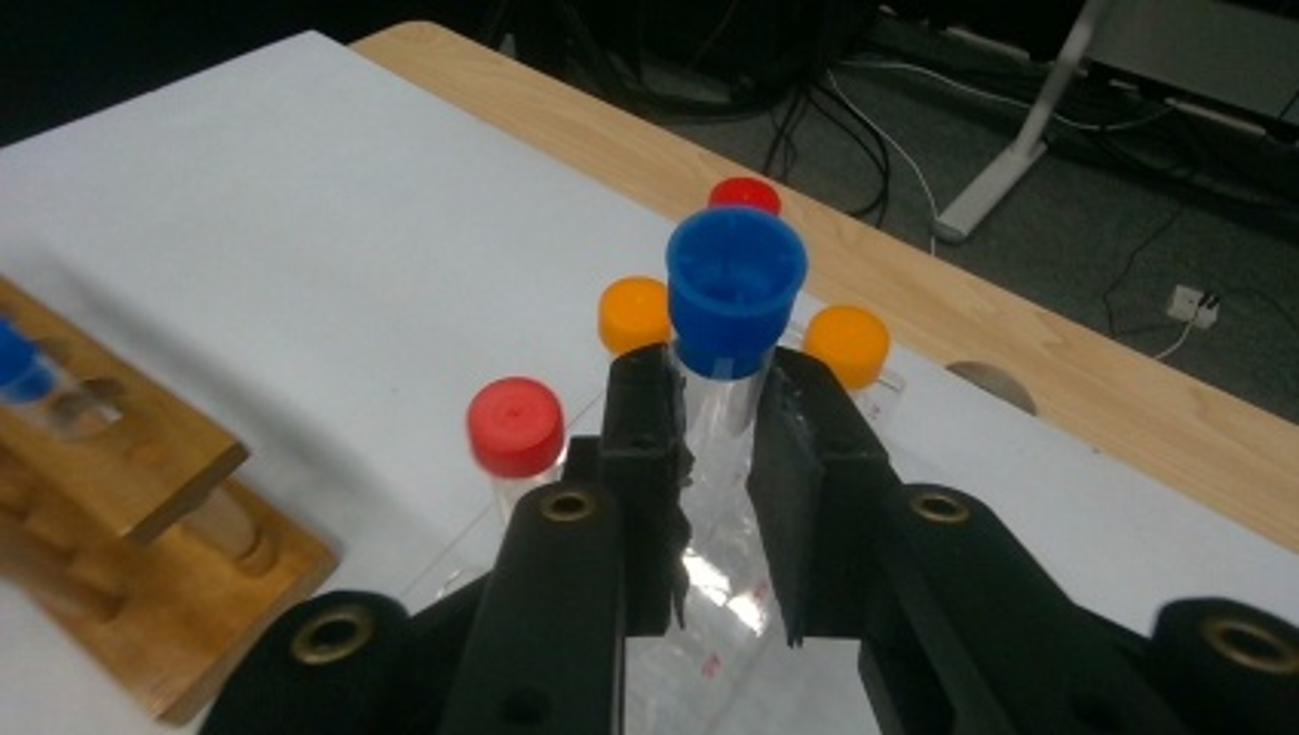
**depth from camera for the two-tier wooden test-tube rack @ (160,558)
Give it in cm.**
23.5 centimetres

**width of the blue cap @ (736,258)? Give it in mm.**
13 millimetres

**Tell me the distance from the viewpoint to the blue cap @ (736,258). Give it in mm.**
71 millimetres

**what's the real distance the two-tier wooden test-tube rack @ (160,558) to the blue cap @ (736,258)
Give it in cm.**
25.8 centimetres

